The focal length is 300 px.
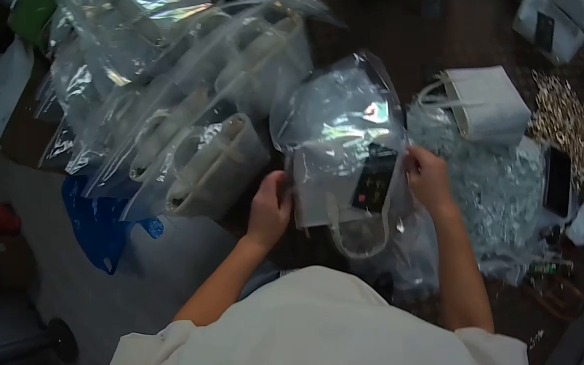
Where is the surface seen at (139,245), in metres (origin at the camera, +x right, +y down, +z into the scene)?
(-0.793, 0.307, 1.380)

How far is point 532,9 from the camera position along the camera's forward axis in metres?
0.471

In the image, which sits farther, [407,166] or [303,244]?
[303,244]

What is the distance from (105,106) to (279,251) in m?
0.458

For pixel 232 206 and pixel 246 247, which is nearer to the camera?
pixel 246 247

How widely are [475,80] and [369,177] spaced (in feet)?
1.025

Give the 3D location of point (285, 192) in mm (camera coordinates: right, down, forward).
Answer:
(-11, 17, 516)

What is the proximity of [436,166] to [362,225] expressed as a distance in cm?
17.4

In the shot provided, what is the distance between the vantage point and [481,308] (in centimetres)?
32.8

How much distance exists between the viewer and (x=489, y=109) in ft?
1.423

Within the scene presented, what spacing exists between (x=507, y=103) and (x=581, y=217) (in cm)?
37.6

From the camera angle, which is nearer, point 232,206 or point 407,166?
point 407,166

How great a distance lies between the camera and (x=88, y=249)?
1.217 m

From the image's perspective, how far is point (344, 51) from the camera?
631 millimetres

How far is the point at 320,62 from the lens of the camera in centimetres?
64.2

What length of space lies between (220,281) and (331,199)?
217mm

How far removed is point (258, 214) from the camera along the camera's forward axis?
473mm

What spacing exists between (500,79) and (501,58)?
19.3 cm

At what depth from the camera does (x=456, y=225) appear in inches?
15.58

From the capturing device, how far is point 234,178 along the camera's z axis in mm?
557

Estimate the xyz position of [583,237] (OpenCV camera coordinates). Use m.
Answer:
(0.681, 0.118, 0.440)
